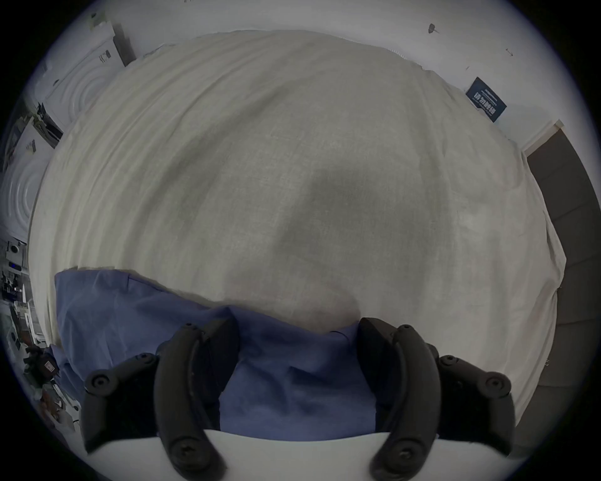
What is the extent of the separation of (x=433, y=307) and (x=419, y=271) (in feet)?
0.104

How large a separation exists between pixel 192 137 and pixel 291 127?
9.2 cm

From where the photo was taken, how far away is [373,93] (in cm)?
16.0

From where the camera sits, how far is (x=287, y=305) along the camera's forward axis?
0.329 ft

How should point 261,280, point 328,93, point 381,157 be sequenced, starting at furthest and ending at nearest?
point 328,93, point 381,157, point 261,280

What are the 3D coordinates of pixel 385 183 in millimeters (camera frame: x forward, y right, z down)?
(124, 66, -44)

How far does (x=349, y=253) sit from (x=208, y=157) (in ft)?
0.420

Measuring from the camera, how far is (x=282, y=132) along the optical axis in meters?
0.129

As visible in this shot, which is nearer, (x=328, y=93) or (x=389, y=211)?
(x=389, y=211)

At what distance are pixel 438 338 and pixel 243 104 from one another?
0.272 metres

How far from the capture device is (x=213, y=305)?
9.8 cm

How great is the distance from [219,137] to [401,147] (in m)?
0.165

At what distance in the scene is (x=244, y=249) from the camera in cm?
10.6

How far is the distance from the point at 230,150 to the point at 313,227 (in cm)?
9.0

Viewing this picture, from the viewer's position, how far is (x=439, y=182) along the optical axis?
130 millimetres

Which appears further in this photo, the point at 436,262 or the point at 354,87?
the point at 354,87

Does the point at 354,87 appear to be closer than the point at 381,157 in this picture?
No

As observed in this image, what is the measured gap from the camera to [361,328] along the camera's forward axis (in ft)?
0.324

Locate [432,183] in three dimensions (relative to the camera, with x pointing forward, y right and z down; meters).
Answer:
(0.129, 0.121, -0.053)

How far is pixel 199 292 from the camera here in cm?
9.8

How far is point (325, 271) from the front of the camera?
106 millimetres

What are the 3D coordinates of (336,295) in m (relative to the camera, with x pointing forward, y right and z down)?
(0.103, 0.021, 0.033)

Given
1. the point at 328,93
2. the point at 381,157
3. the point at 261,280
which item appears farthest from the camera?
the point at 328,93
